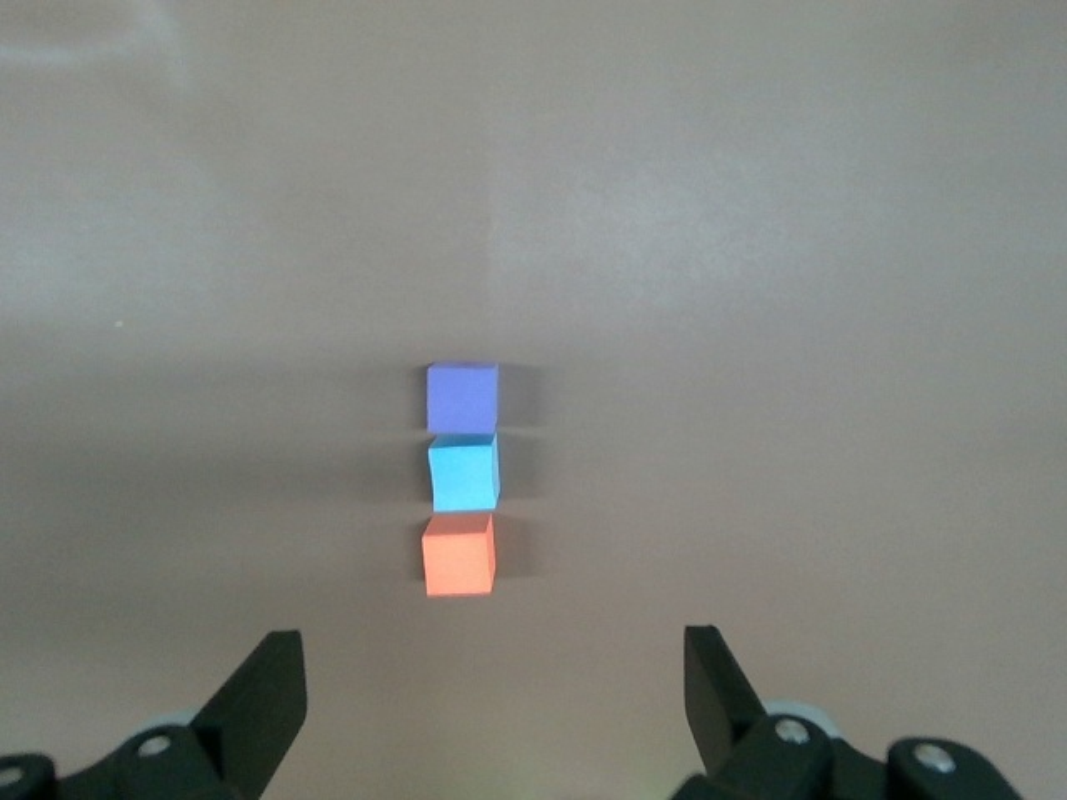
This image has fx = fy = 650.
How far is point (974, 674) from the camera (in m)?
0.703
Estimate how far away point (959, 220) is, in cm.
61.2
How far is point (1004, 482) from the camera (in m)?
0.660
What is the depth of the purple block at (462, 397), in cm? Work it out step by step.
Actual size ≈ 6.5 cm
Endpoints: (462, 362), (462, 432)
Apparent size = 432 − 362 = 70 px
Depth = focal length × actual size / apparent size = 650 × 6.5 / 70 = 60.4 cm
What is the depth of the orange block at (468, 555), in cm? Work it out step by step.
Actual size ≈ 6.8 cm
Endpoints: (424, 555), (494, 555)
Apparent size = 494 − 424 = 70 px
Depth = focal length × actual size / apparent size = 650 × 6.8 / 70 = 63.1 cm
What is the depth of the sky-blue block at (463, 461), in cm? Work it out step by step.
Actual size ≈ 7.1 cm
Endpoints: (463, 435), (465, 510)
Apparent size = √((465 − 463)² + (510 − 435)²) = 75 px
Depth = focal length × actual size / apparent size = 650 × 7.1 / 75 = 61.5 cm
